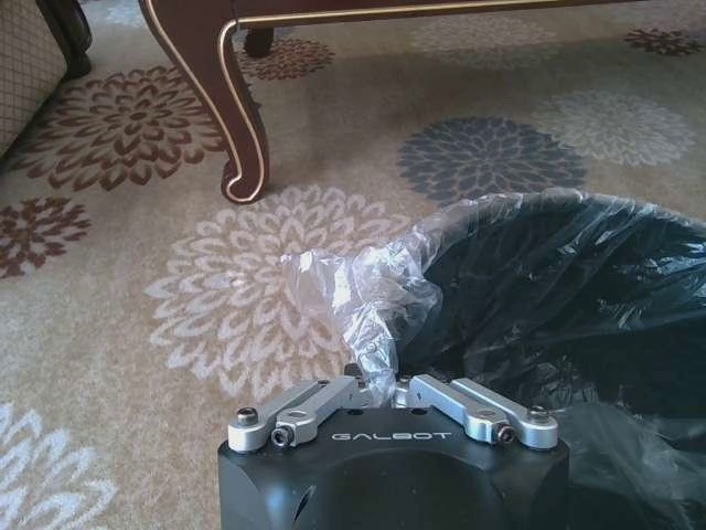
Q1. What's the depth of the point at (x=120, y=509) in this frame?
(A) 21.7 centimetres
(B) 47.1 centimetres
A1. B

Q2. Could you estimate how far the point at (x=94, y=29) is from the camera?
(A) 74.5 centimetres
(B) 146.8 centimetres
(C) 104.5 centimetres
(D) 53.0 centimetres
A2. B

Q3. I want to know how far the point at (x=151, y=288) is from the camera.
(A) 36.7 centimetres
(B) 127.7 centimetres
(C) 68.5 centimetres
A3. C

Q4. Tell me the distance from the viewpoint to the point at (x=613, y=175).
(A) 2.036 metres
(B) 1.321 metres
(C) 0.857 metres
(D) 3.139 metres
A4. C

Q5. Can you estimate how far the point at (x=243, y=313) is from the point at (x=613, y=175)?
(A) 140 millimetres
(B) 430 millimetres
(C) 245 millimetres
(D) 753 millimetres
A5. D

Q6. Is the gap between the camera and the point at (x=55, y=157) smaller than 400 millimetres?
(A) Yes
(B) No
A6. B

